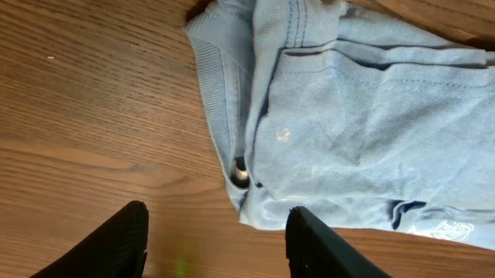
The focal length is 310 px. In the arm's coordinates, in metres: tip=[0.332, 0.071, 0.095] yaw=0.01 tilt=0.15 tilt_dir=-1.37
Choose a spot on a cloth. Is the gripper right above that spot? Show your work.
Cloth: at (364, 111)
Spot straight below the gripper: (213, 65)
Offset right in the image ≈ 0.087 m
Offset up in the image ≈ -0.019 m
Image right, in the arm's axes = (cos(yaw), sin(yaw)) = (cos(0.01), sin(0.01)) = (1.000, 0.010)
Image up, in the arm's axes = (-sin(yaw), cos(yaw)) = (-0.010, 1.000)
Move = offset right × image right + offset up × image up = 0.087 × (1.000, 0.010) + (-0.019) × (-0.010, 1.000) = (0.087, -0.018) m
Goal = tip + move = (0.332, 0.071) + (0.087, -0.018) = (0.419, 0.053) m
Length of the move = √(0.087² + (-0.018)²) = 0.089 m
Lined up (within 0.02 m)? 0.089 ≥ 0.02, so no
